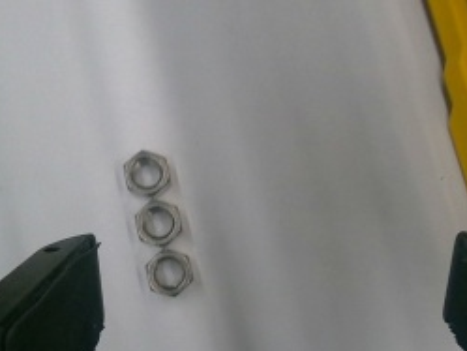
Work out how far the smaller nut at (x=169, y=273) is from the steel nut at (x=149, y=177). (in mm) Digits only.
49
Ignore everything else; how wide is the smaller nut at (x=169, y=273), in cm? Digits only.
2.2
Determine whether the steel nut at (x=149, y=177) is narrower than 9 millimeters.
nope
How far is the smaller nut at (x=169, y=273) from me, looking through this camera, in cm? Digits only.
20.1
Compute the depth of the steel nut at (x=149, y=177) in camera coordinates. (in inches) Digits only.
8.1
